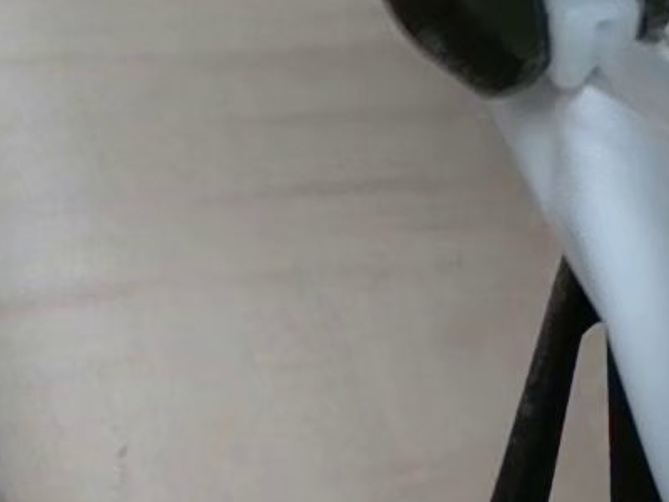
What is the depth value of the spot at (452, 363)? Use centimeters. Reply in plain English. The z-distance from the camera to the spot at (452, 363) is 24.4 centimeters.
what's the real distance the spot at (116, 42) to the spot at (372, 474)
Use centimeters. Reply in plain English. In the real scene, the spot at (116, 42) and the spot at (372, 474) are separated by 11.4 centimeters, point to point.
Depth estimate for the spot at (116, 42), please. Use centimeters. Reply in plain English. The z-distance from the camera to the spot at (116, 42) is 26.3 centimeters.
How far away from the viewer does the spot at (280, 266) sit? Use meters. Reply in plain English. The distance between the lens and the spot at (280, 266) is 0.250 meters.
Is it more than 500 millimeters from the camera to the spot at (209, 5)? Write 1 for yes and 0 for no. 0
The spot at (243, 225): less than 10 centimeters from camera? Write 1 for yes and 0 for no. 0
